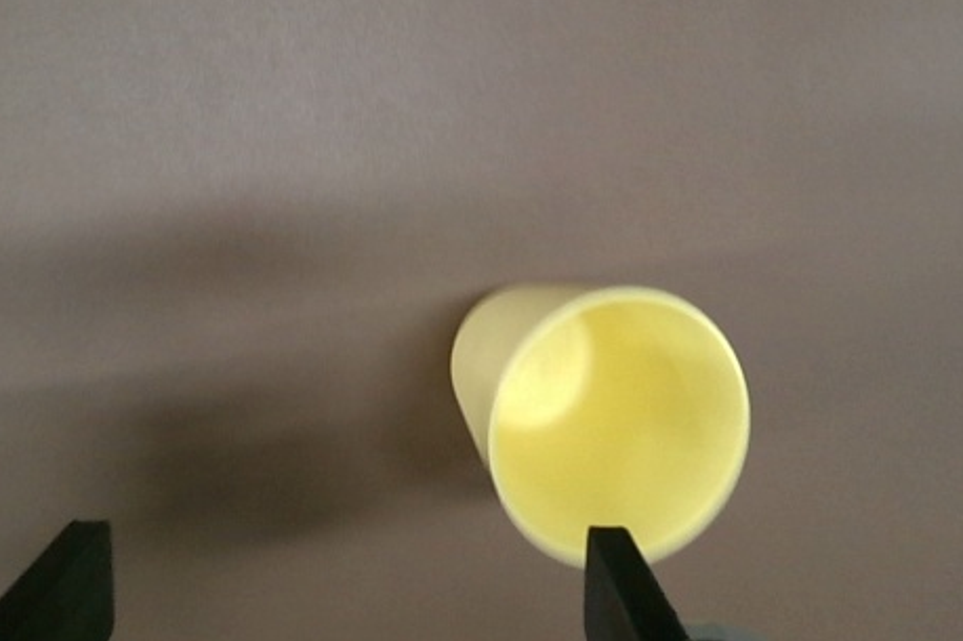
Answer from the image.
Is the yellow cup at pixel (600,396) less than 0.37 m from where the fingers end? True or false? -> true
